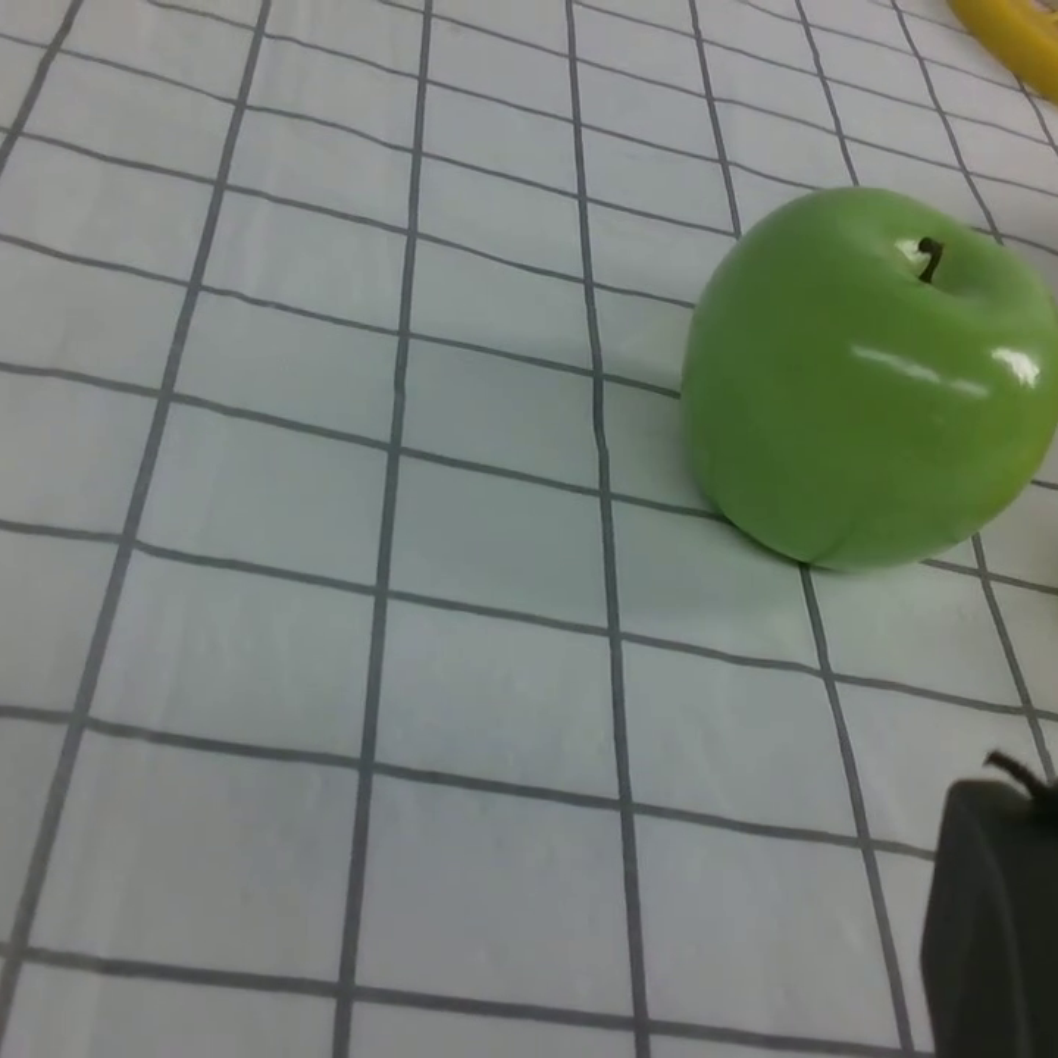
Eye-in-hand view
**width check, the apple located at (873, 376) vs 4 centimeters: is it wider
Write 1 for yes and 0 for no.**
1

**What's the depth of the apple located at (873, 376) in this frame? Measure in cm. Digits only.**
25.4

